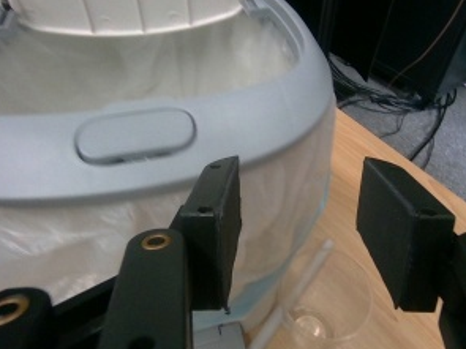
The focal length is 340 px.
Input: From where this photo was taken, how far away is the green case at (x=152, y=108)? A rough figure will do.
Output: I can't spot any green case.
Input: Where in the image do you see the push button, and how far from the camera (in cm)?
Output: (x=136, y=133), 12 centimeters
